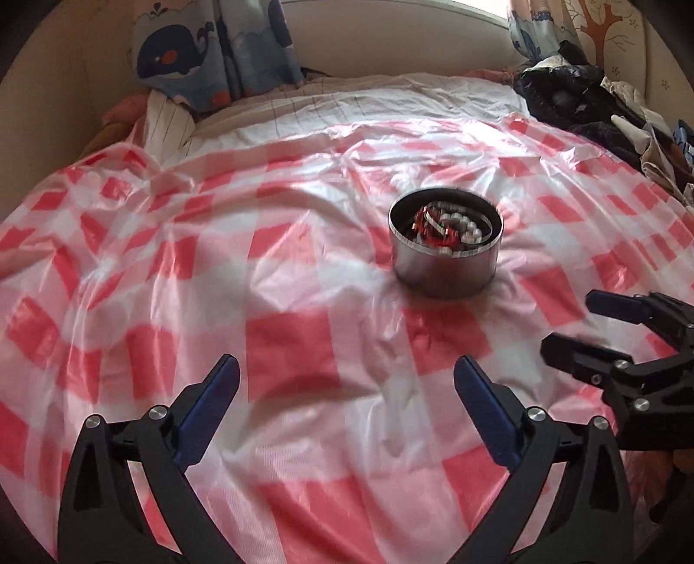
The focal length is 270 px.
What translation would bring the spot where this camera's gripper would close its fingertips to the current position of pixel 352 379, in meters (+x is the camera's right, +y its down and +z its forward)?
(0.005, 0.022, 0.020)

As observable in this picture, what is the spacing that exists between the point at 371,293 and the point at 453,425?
106 mm

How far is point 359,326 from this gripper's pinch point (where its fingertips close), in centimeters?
4.1

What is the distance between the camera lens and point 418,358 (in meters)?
0.161

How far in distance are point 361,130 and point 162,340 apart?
0.439 metres

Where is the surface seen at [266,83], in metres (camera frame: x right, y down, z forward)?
(-0.252, -0.643, 0.657)

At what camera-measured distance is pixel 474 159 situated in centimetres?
34.0

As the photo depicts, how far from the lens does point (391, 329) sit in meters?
0.171

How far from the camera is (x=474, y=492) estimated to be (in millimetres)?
100

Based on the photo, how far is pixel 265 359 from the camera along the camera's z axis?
0.152 meters

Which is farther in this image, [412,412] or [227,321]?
[227,321]

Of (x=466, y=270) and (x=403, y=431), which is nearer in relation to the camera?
(x=403, y=431)

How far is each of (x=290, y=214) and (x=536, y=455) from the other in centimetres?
25.8

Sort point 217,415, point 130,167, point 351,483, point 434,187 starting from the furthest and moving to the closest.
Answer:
point 130,167 → point 434,187 → point 351,483 → point 217,415

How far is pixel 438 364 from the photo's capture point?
0.158 metres

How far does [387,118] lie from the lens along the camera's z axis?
0.529 m

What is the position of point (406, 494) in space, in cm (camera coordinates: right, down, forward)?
(3.3, 11.1, 10.5)

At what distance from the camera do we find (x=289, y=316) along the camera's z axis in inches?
6.59

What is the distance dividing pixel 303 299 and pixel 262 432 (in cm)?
9.1

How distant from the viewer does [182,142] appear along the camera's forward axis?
0.519m

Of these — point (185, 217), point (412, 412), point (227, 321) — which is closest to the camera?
point (412, 412)

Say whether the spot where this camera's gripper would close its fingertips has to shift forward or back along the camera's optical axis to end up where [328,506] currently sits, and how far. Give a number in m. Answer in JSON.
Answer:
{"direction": "back", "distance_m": 0.028}

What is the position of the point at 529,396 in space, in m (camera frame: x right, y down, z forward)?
(0.122, 0.075, 0.134)

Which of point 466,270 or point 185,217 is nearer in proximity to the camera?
point 466,270

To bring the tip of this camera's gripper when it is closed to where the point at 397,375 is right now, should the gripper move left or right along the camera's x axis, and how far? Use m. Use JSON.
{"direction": "right", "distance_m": 0.033}

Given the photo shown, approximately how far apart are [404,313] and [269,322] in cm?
9.1

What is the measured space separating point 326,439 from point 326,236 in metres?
0.167
